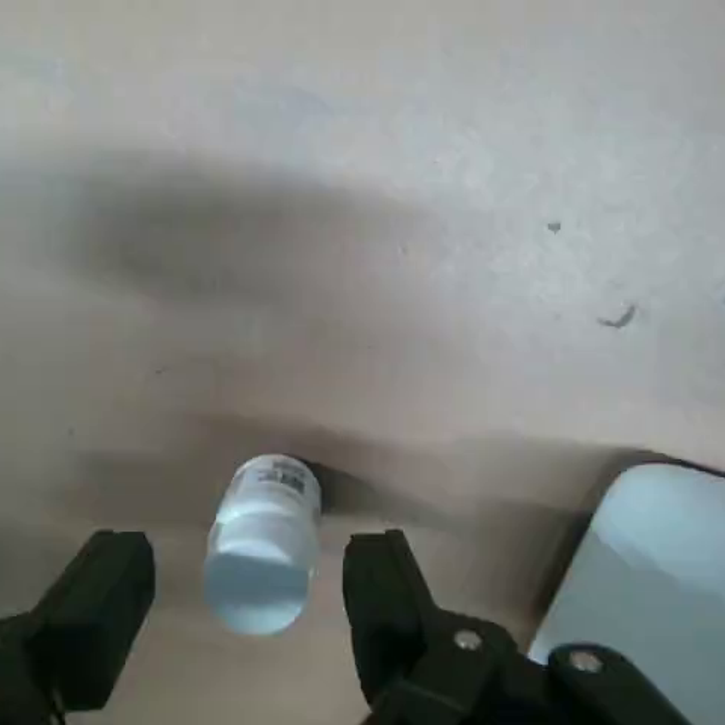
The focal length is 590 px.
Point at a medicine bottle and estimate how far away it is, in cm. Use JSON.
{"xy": [263, 546], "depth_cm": 15.3}
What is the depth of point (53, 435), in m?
0.212
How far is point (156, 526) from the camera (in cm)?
21.8
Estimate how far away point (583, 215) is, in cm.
17.8
